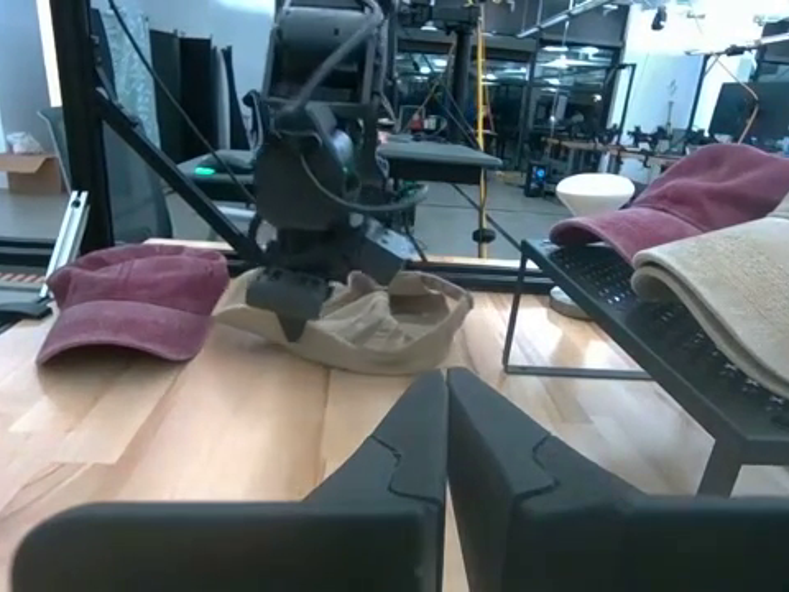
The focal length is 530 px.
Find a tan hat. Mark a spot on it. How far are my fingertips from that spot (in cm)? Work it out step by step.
Where the fingertips would meet: at (449, 389), depth ≈ 10.9 cm
Tan hat: at (385, 329), depth ≈ 53.2 cm
Forward = object depth - fingertip depth = 53.2 - 10.9 = 42.3 cm
Right of the fingertips ≈ -2.3 cm
Down from the fingertips ≈ 1.2 cm
Distance = √(forward² + right² + down²) = √(42.3² + (-2.3)² + 1.2²) = 42.4 cm
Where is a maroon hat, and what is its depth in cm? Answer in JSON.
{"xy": [140, 290], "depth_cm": 52.8}
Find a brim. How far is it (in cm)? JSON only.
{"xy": [147, 328], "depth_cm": 49.0}
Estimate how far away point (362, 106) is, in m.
0.380
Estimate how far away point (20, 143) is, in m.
4.022
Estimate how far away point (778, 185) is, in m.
0.410
